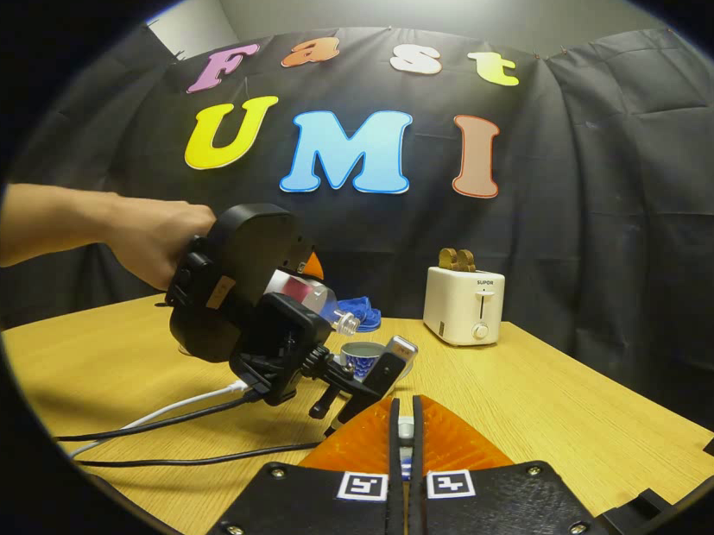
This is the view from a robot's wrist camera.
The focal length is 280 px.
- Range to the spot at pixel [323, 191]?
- 731 millimeters.
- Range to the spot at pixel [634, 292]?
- 416 millimeters.
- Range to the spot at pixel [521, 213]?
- 705 millimeters.
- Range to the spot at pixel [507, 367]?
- 379 millimeters.
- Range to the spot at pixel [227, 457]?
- 159 millimeters.
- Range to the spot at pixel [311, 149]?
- 727 millimeters.
